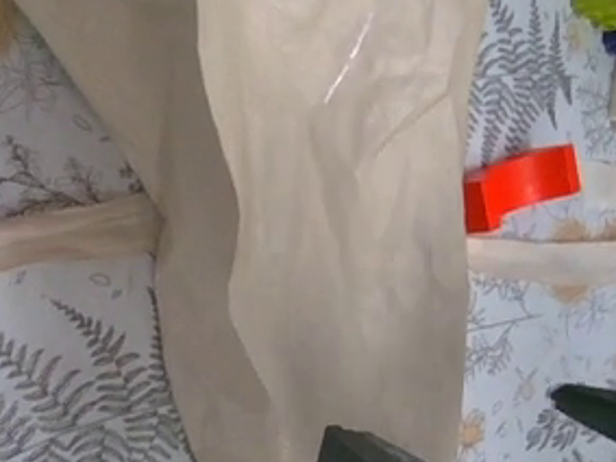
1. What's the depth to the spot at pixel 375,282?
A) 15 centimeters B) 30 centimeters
B
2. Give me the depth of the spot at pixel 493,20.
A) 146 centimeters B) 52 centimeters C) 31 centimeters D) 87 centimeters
B
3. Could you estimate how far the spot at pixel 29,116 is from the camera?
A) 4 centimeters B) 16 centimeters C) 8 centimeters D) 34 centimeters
D
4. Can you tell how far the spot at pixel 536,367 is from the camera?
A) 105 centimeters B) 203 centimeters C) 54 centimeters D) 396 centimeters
C
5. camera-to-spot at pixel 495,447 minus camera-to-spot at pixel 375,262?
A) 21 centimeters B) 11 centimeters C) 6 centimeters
A
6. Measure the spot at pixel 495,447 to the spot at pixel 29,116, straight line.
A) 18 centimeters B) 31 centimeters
B
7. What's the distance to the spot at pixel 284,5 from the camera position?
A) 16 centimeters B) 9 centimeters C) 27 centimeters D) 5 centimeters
C
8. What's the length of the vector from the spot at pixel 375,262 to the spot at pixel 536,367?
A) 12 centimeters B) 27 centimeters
B
